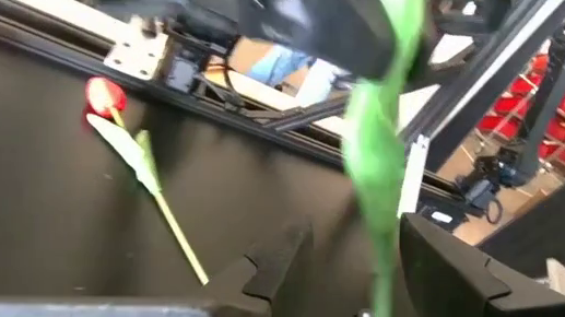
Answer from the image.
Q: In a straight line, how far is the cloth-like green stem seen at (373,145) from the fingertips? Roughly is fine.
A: The gap is 3 cm.
